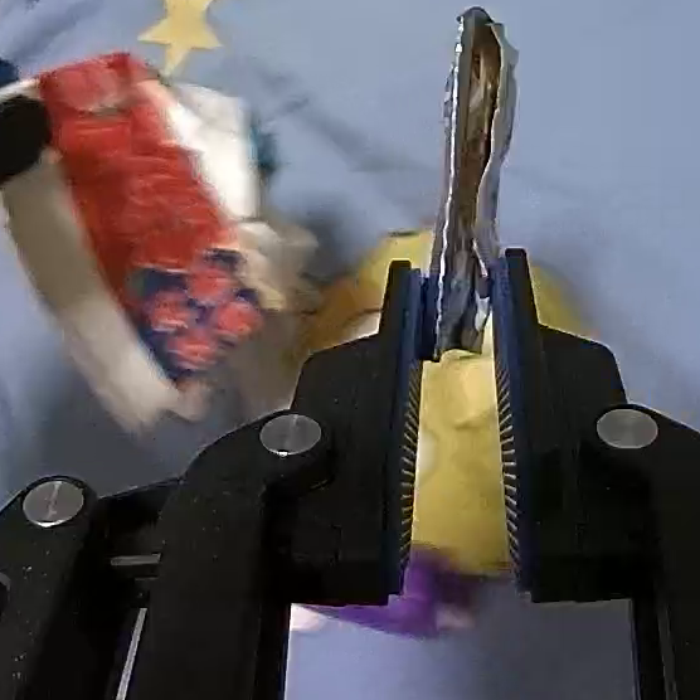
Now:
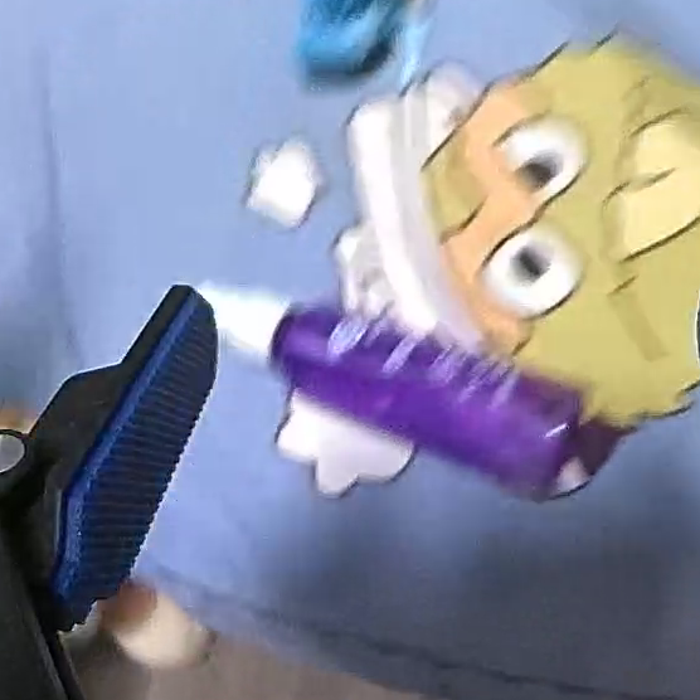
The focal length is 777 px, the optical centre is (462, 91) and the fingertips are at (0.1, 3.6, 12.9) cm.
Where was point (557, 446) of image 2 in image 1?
[427, 593]
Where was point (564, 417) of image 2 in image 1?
[431, 570]
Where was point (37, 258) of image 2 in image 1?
[1, 464]
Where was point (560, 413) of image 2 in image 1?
[432, 568]
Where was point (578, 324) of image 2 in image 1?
[438, 489]
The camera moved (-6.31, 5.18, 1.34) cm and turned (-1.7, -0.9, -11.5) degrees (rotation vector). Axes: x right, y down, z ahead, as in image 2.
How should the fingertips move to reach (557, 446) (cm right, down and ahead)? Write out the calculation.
Same point in image 1: (427, 593)
Lens distortion: too large to triangulate
Estimated depth ~ 18.3 cm
Right of the camera ~ 2.4 cm
Down from the camera ~ 9.1 cm
From the fingertips = (right, down, depth) - fingertips = (2.4, 9.1, 18.3) - (0.1, 3.6, 12.9) = (2.3, 5.5, 5.4) cm
Between the fingers? no
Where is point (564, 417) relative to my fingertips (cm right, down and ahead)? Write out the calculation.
Same point in image 1: (431, 570)
Lens distortion: too large to triangulate
Estimated depth ~ 18.9 cm
Right of the camera ~ 2.7 cm
Down from the camera ~ 8.5 cm
From the fingertips = (right, down, depth) - fingertips = (2.7, 8.5, 18.9) - (0.1, 3.6, 12.9) = (2.6, 4.9, 6.0) cm
Between the fingers? no
